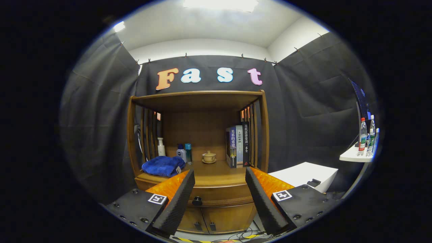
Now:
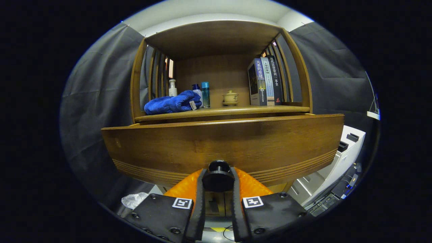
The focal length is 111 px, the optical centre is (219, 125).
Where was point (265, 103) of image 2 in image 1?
[235, 166]
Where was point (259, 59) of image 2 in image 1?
[234, 128]
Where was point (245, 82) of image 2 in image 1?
[223, 141]
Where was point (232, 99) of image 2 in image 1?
[210, 159]
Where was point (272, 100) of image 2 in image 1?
[241, 163]
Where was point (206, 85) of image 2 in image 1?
[188, 147]
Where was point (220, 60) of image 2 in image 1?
[203, 118]
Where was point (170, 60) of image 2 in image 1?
[158, 114]
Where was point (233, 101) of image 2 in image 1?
[210, 161]
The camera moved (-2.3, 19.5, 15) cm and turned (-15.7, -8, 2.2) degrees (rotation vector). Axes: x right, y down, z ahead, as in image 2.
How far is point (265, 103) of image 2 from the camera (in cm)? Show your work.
Same point in image 1: (235, 166)
Lens distortion: too large to triangulate
Depth ~ 42.3 cm
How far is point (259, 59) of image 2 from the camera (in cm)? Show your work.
Same point in image 1: (234, 128)
Lens distortion: too large to triangulate
Depth ~ 37.9 cm
